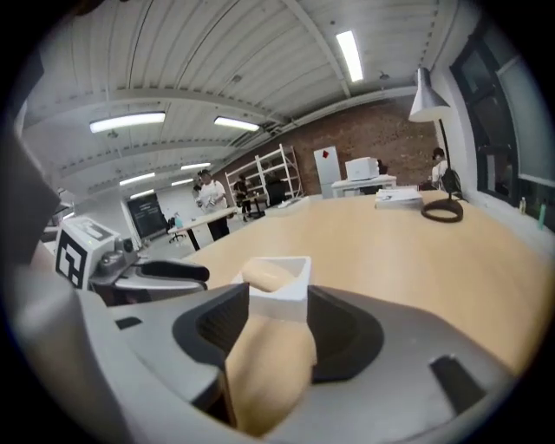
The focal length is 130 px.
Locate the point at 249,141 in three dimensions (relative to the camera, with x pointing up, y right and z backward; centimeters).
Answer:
(263.8, -91.9, -397.7)

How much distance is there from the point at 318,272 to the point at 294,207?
0.50 metres

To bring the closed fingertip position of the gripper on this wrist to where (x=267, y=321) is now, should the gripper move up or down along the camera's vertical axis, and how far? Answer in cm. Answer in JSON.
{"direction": "down", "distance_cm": 8.7}

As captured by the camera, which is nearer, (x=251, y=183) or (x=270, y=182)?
(x=270, y=182)

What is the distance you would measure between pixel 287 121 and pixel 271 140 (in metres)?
0.92

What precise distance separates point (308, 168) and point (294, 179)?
56.3 cm

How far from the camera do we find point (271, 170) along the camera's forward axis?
3.99 metres

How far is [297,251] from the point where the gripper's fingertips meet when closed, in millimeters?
220

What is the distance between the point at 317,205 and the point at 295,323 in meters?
0.65

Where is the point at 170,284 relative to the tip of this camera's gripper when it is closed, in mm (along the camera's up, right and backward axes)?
(-16, -106, 0)

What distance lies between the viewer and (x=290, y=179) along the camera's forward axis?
3.91 m

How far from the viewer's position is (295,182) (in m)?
4.17

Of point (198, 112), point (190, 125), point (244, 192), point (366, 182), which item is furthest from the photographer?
point (244, 192)

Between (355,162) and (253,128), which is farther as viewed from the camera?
(253,128)

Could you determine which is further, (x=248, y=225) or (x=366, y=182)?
(x=366, y=182)

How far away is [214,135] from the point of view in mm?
3327

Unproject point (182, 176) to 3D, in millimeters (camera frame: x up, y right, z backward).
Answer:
(2172, -4720, -5541)

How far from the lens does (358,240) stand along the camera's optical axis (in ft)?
0.94

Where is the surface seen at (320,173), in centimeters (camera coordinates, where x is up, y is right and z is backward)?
(115.4, 108.5, -302.3)

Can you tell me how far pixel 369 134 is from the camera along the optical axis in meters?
2.47

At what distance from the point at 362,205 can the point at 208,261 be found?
2.105ft

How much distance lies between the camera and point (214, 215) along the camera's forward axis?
1635 mm

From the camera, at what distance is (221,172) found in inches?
221.95

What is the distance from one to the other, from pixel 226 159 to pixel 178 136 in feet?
9.69

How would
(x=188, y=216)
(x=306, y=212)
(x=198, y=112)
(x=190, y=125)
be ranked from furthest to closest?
(x=188, y=216), (x=190, y=125), (x=198, y=112), (x=306, y=212)

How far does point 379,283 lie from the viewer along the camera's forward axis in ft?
0.52

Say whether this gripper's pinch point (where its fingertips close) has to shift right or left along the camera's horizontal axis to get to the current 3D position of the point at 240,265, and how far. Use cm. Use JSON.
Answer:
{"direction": "left", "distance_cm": 8.4}
